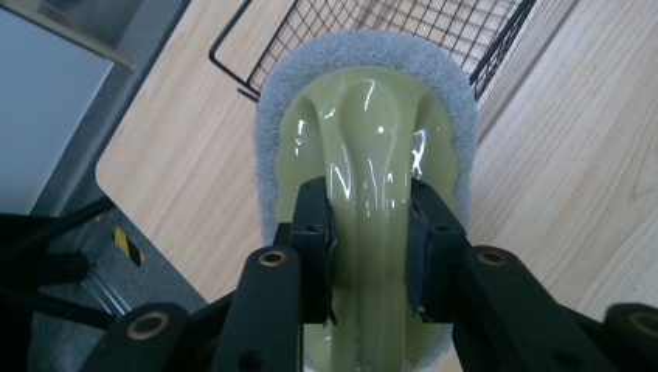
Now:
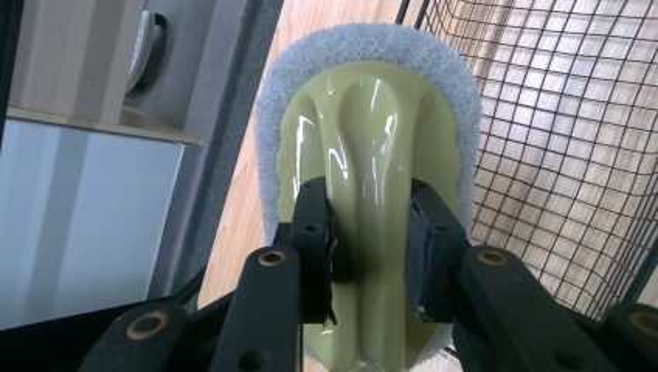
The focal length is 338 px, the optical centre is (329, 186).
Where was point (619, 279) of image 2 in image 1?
hidden
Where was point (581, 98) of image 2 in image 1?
[471, 9]
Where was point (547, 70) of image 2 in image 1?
out of view
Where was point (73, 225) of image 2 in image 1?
out of view
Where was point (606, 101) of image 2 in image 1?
[487, 14]
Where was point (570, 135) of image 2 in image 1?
[458, 37]
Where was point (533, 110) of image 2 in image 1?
[437, 15]
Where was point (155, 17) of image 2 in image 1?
out of view
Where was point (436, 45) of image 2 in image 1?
moved
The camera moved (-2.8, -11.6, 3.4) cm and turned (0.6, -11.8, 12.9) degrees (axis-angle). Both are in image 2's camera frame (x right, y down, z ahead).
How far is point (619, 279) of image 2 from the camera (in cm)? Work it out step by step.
Same point in image 1: hidden, so can't triangulate
Depth ≈ 20.7 cm
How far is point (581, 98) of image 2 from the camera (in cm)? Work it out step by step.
Same point in image 1: (471, 9)
Lens distortion: small
Corrected for the turn = (471, 9) rotated by (-0.6, 11.8, -12.9) degrees = (510, -43)
Parallax in y = -43 − 98 = -141 px
Pixels from centre = -43 − 186 = -229 px
Depth = (focal length × move down − pixels from centre × move ahead) / parallax = (338 × (-11.6) − (-229) × 3.4) / (-141) = (-3920.8 − (-778.6)) / (-141) = -3142.2 / (-141) = 22.3 cm
